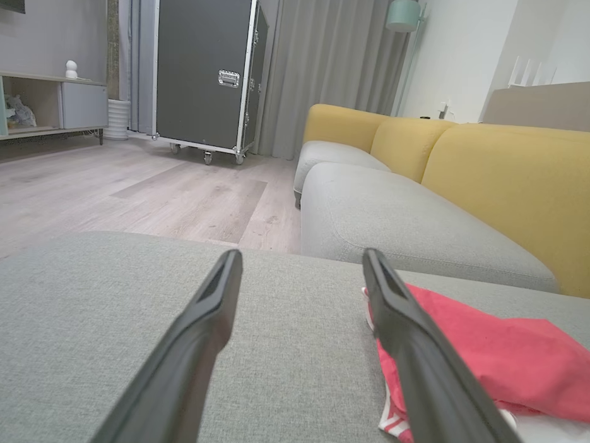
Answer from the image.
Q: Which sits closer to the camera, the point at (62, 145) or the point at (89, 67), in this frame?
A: The point at (62, 145).
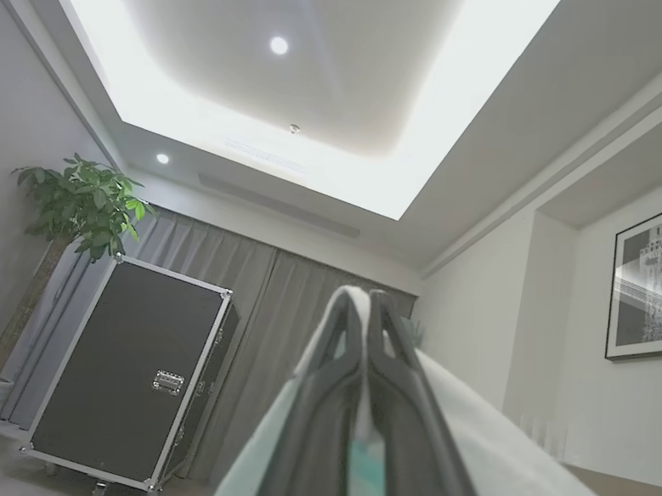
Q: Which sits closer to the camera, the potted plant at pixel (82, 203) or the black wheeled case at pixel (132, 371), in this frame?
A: The black wheeled case.
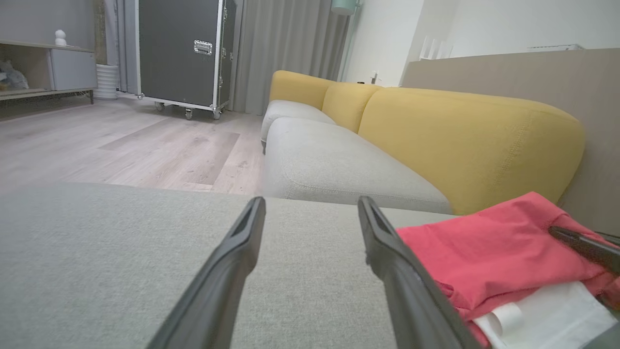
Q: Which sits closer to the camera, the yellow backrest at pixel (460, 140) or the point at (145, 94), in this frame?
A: The yellow backrest at pixel (460, 140).
